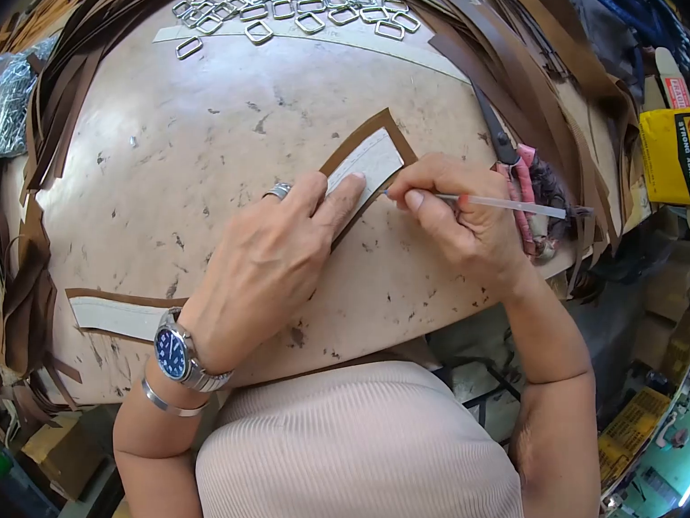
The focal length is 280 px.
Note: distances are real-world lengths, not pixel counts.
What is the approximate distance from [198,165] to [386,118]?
0.482 ft

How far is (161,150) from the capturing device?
0.568 feet

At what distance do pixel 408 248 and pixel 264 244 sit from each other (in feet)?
0.378

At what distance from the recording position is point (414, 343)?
1.105 feet

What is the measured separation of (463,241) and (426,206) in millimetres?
29

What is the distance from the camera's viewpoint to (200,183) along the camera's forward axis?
18.2cm

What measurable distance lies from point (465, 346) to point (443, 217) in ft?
3.652

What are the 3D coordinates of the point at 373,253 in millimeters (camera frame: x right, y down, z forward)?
(22, -4, 206)

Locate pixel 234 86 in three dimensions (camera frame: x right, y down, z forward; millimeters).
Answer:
(-86, -135, 172)

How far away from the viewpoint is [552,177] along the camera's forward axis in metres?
0.188

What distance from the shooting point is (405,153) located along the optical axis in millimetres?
193

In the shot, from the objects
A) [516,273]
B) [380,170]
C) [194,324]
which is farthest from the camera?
[380,170]

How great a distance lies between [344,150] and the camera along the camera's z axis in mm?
189

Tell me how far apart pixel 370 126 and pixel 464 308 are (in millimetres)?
169

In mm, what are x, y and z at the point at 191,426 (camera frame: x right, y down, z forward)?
(-121, 131, 160)

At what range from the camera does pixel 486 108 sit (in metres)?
0.184

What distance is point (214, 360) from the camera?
13.2cm

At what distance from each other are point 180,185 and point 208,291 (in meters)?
0.101

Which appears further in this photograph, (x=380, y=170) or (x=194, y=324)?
(x=380, y=170)

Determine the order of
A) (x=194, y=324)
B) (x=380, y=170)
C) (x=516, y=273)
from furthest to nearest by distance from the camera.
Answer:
1. (x=380, y=170)
2. (x=516, y=273)
3. (x=194, y=324)

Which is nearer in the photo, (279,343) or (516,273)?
(516,273)

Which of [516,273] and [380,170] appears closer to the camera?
[516,273]

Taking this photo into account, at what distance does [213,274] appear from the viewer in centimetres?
14.0
